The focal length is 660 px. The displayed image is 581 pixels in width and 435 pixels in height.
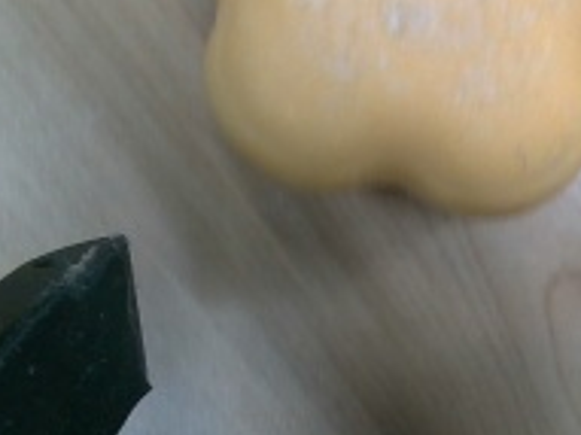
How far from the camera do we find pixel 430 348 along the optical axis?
0.114 metres

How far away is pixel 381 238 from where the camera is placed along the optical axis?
0.372 ft

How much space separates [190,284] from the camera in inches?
4.66

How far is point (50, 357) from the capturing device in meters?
0.073

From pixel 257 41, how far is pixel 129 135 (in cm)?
4.1

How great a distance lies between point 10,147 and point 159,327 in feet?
0.126

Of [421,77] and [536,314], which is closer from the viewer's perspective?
[421,77]

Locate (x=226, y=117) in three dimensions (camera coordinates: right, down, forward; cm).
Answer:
(-0.8, -1.3, 8.8)

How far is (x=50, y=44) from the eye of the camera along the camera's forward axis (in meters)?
0.118

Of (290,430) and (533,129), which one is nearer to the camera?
(533,129)

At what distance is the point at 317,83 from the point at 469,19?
20 mm

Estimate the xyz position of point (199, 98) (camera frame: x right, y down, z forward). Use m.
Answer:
(-0.014, -0.020, 0.115)

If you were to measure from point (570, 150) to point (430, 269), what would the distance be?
0.040 m

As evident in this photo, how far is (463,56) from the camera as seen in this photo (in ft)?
0.257

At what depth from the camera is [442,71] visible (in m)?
0.079

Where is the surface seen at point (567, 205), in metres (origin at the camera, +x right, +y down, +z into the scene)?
(0.048, -0.002, 0.109)

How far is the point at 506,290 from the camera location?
0.365 ft

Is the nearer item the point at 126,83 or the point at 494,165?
the point at 494,165

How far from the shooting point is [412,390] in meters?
0.115

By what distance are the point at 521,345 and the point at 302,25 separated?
0.067 metres
